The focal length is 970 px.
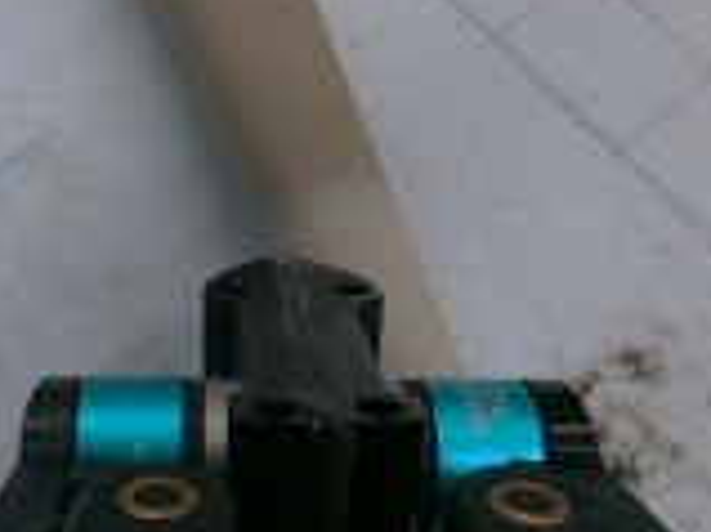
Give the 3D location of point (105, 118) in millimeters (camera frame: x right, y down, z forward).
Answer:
(-35, -21, 133)

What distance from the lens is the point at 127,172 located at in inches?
5.15

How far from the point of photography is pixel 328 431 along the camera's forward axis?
0.075 meters

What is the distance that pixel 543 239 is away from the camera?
5.34 inches

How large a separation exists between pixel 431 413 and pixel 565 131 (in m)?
0.072

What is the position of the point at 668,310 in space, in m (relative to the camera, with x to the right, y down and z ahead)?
(0.040, 0.006, 0.134)

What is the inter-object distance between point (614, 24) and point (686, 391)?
0.055 m

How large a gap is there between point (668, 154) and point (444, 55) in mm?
33

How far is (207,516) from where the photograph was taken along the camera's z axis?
0.067 metres

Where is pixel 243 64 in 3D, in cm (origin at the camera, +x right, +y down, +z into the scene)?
(-1.4, -2.5, 12.3)

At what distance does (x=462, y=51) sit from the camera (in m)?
0.145

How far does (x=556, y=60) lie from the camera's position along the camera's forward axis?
147 mm

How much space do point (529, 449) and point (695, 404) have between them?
0.186 ft

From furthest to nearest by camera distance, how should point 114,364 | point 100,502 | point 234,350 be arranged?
point 114,364
point 234,350
point 100,502

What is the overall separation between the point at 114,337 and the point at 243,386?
1.89 inches

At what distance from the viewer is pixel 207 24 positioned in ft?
0.421

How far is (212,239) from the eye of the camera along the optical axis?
0.127 m

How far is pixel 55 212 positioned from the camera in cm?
12.7

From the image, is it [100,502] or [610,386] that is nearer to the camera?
[100,502]

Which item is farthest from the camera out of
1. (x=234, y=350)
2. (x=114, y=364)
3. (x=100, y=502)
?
(x=114, y=364)

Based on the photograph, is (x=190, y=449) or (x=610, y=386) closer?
(x=190, y=449)

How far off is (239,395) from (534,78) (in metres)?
0.085

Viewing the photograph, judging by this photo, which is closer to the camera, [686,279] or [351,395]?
[351,395]
